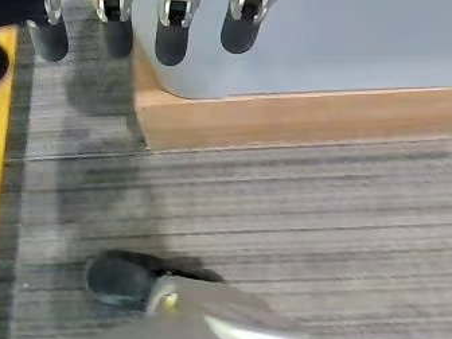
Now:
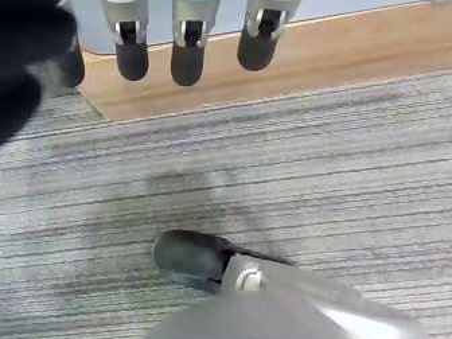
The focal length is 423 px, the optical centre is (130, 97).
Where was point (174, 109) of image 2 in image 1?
[221, 144]
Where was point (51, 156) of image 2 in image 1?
[86, 182]
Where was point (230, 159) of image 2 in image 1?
[277, 202]
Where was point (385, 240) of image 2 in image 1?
[428, 299]
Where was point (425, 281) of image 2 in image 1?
out of view
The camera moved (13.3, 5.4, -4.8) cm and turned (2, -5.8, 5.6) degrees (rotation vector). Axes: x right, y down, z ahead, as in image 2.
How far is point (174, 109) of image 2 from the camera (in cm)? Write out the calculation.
Same point in image 1: (221, 144)
Lens distortion: small
Corrected for the turn = (221, 144) rotated by (-2, 5.8, -5.6) degrees = (272, 149)
Shift in x = 272 − 174 = 98 px
Pixels from centre = 272 − 130 = 142 px
Depth = (focal length × move right − pixels from centre × move ahead) ÷ shift = (423 × 13.3 − 142 × (-4.8)) ÷ 98 = (5625.9 − (-681.6)) ÷ 98 = 6307.5 ÷ 98 = 64.4 cm
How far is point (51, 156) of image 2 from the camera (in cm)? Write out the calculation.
Same point in image 1: (86, 182)
Lens distortion: small
Corrected for the turn = (86, 182) rotated by (-2, 5.8, -5.6) degrees = (138, 199)
Shift in x = 138 − 51 = 87 px
Pixels from centre = 138 − 130 = 8 px
Depth = (focal length × move right − pixels from centre × move ahead) ÷ shift = (423 × 13.3 − 8 × (-4.8)) ÷ 87 = (5625.9 − (-38.4)) ÷ 87 = 5664.3 ÷ 87 = 65.1 cm
